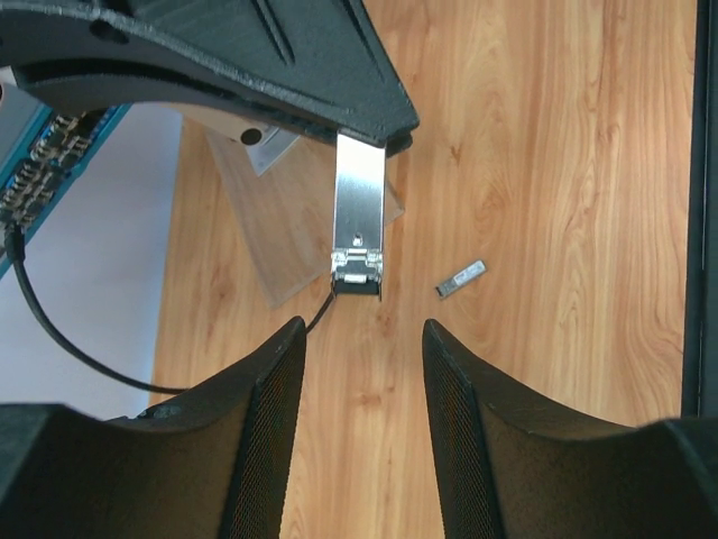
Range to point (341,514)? It's 490 mm away.
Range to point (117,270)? It's 675 mm away.
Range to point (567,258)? It's 391 mm away.
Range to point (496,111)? It's 441 mm away.
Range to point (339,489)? It's 495 mm away.
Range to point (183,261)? It's 694 mm away.
